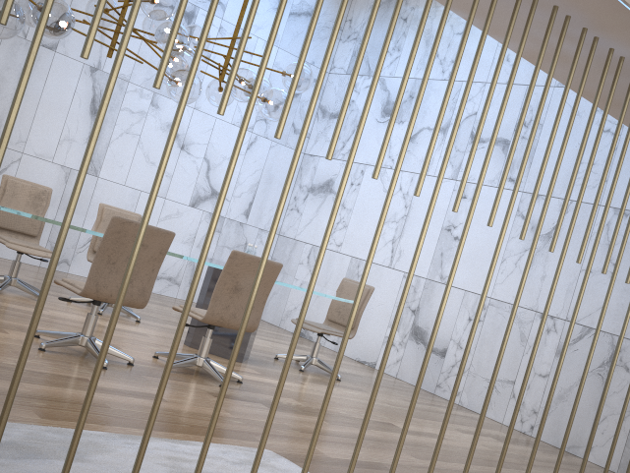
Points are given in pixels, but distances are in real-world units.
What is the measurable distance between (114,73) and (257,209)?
1000 centimetres

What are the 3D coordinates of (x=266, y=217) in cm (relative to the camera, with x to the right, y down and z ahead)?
(-70, -27, 1262)

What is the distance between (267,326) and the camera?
39.0 ft

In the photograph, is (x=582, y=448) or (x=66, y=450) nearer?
(x=66, y=450)

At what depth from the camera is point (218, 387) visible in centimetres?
636

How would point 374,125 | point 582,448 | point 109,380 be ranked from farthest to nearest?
point 374,125, point 582,448, point 109,380

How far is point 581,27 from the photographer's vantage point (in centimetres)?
400

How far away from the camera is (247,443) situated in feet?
16.3

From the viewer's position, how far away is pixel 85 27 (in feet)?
34.2

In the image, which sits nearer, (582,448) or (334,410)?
(334,410)

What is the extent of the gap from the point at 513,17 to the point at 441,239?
7069 mm

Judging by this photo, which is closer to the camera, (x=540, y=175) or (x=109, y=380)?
(x=540, y=175)

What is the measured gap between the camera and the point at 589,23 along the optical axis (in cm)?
392

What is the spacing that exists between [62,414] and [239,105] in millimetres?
8070

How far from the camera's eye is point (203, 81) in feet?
37.9

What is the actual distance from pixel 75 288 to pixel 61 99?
5126mm

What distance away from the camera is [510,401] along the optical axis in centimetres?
927

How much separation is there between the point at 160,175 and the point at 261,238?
10.00 meters

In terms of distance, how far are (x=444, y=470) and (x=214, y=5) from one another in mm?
4139

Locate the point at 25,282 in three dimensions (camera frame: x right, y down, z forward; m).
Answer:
(-2.66, 0.42, 8.02)

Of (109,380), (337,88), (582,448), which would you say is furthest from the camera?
(337,88)

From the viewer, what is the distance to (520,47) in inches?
142

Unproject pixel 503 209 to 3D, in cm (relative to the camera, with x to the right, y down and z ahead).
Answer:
(216, -30, 994)
